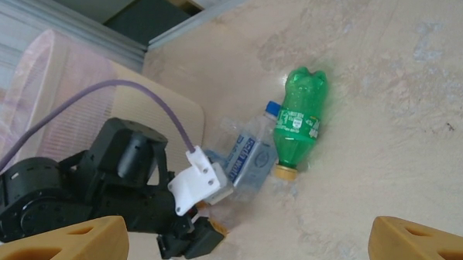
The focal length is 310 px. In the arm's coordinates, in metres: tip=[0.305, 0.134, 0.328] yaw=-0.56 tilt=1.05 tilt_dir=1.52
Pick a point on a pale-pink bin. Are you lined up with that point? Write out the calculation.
Pale-pink bin: pixel (46, 91)
Where the gripper would land if lowered straight down: (446, 243)
Gap right in the image ≈ -0.354 m
Gap up in the image ≈ 0.176 m
Image right, in the arm's axes = (cos(yaw), sin(yaw)) = (cos(-0.56), sin(-0.56)) = (0.847, -0.531)
Image up, in the arm's axes = (-sin(yaw), cos(yaw)) = (0.531, 0.847)
Move = gap right × image right + gap up × image up = -0.354 × (0.847, -0.531) + 0.176 × (0.531, 0.847) = (-0.206, 0.337) m
New position = tip + move = (0.305, 0.134) + (-0.206, 0.337) = (0.099, 0.471) m
Length of the move = √((-0.206)² + 0.337²) = 0.395 m
Lined up (within 0.02 m)? 0.395 ≥ 0.02, so no
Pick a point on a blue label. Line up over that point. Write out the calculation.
Blue label: pixel (249, 157)
Where the gripper would land if lowered straight down: (446, 243)
Gap right in the image ≈ -0.219 m
Gap up in the image ≈ 0.119 m
Image right, in the arm's axes = (cos(yaw), sin(yaw)) = (cos(-0.56), sin(-0.56)) = (0.847, -0.531)
Image up, in the arm's axes = (-sin(yaw), cos(yaw)) = (0.531, 0.847)
Move = gap right × image right + gap up × image up = -0.219 × (0.847, -0.531) + 0.119 × (0.531, 0.847) = (-0.122, 0.217) m
New position = tip + move = (0.305, 0.134) + (-0.122, 0.217) = (0.183, 0.351) m
Length of the move = √((-0.122)² + 0.217²) = 0.249 m
Lined up already (within 0.02 m)? 0.249 ≥ 0.02, so no
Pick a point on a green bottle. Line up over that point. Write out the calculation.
Green bottle: pixel (301, 118)
Where the gripper would land if lowered straight down: (446, 243)
Gap right in the image ≈ -0.129 m
Gap up in the image ≈ 0.156 m
Image right, in the arm's axes = (cos(yaw), sin(yaw)) = (cos(-0.56), sin(-0.56)) = (0.847, -0.531)
Image up, in the arm's axes = (-sin(yaw), cos(yaw)) = (0.531, 0.847)
Move = gap right × image right + gap up × image up = -0.129 × (0.847, -0.531) + 0.156 × (0.531, 0.847) = (-0.026, 0.201) m
New position = tip + move = (0.305, 0.134) + (-0.026, 0.201) = (0.279, 0.335) m
Length of the move = √((-0.026)² + 0.201²) = 0.203 m
Lined up already (within 0.02 m)? 0.203 ≥ 0.02, so no
